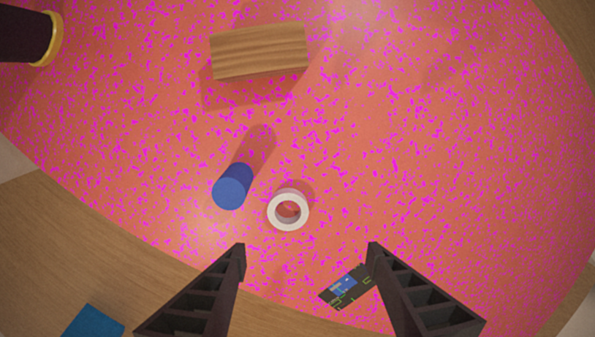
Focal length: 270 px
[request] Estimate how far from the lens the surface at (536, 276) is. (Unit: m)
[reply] 0.408 m
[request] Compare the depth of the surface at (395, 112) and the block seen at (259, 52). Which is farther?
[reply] the surface at (395, 112)
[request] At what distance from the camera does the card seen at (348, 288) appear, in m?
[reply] 0.369 m
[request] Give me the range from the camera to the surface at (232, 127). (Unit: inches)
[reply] 12.0 in
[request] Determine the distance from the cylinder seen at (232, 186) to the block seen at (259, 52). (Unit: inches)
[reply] 5.1 in
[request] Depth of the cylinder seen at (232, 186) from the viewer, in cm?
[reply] 25.3 cm
